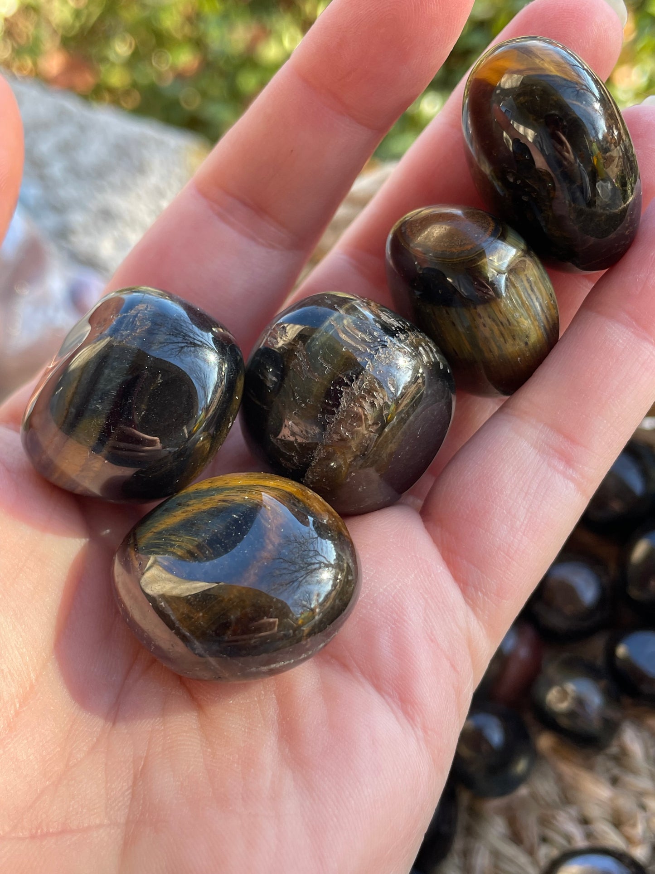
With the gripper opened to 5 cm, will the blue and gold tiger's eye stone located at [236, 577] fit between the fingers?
Yes
